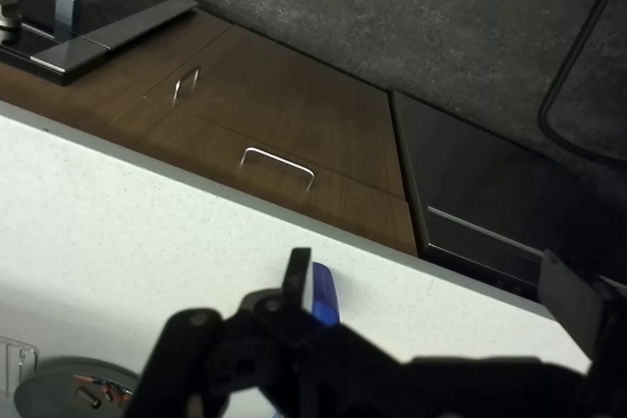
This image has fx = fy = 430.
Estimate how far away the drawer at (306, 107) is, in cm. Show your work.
True size ≈ 43.8 cm
Opposite edges: (189, 61), (395, 142)
Size in pixels = sqrt((395 - 189)^2 + (142 - 61)^2) = 221 px
Depth = focal length * true size / size in pixels = 430 * 43.8 / 221 = 85.2 cm
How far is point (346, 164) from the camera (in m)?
0.73
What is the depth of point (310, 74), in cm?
103.7
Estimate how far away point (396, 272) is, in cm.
56.2
